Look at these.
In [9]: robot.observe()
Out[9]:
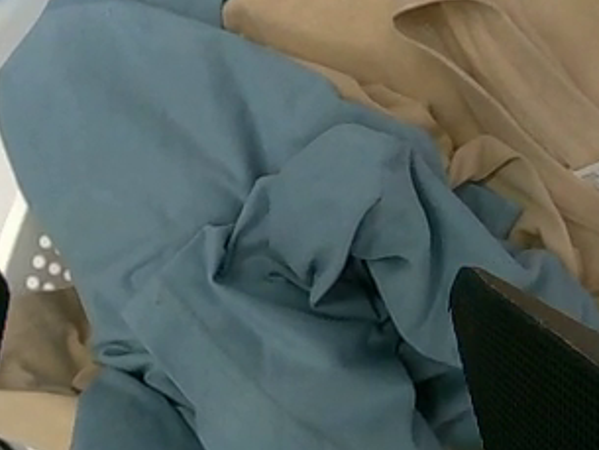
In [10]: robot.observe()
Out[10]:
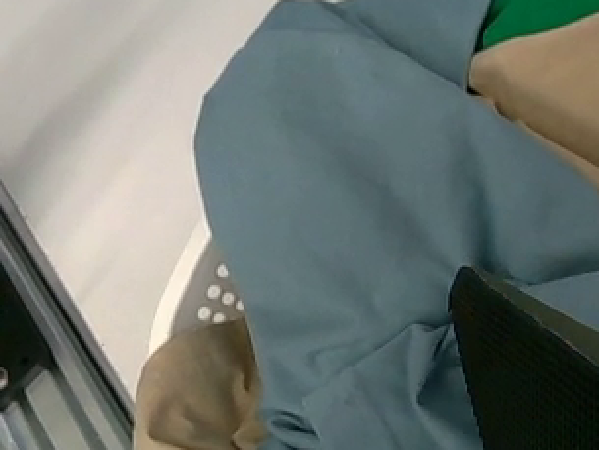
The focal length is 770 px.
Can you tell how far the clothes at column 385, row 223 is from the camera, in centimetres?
31 centimetres
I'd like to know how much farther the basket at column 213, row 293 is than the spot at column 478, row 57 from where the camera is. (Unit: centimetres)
7 centimetres
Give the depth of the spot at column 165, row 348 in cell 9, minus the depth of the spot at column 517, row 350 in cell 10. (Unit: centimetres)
20 centimetres
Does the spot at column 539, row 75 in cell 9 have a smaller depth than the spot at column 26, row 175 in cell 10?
yes
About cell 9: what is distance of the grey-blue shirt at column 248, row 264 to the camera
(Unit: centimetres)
33 centimetres
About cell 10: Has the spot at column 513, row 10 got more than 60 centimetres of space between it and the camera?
no
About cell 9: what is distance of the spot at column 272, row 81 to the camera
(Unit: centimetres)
33 centimetres
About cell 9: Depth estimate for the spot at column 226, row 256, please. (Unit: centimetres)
33 centimetres
